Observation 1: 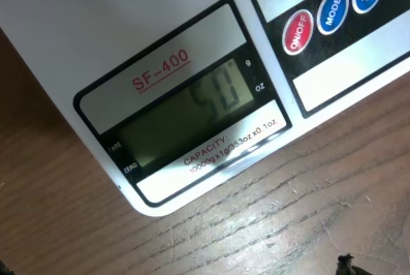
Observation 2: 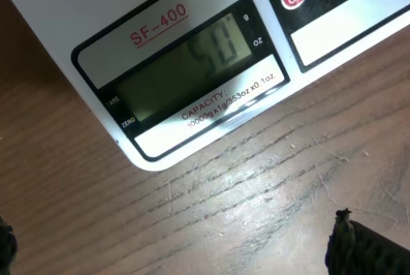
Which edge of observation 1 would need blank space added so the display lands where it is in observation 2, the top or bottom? bottom
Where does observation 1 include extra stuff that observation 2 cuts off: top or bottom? top
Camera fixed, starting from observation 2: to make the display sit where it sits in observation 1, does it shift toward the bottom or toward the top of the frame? toward the bottom
